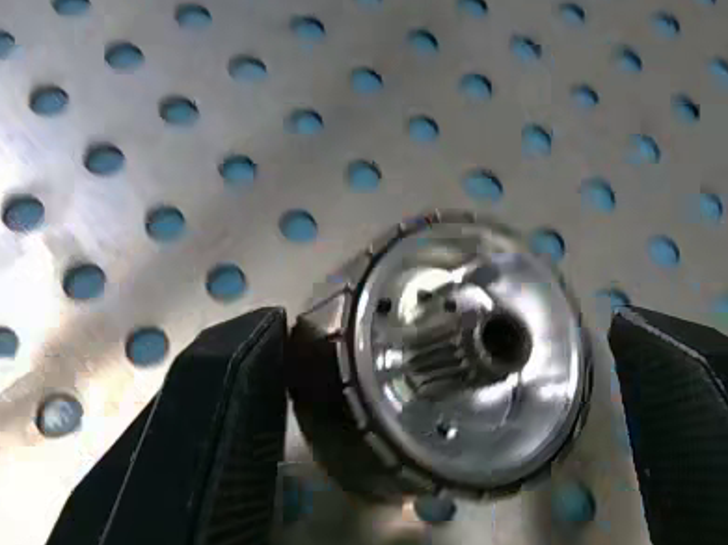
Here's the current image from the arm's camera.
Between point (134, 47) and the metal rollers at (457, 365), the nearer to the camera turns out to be the metal rollers at (457, 365).
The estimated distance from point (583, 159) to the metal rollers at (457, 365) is 7.7 centimetres.
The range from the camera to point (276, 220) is 13.2 centimetres.
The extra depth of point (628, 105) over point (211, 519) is 9.2 centimetres.
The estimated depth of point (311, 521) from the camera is 11.5 centimetres.
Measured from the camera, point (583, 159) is 14.9 centimetres away.
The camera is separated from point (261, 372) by 8.9 centimetres.
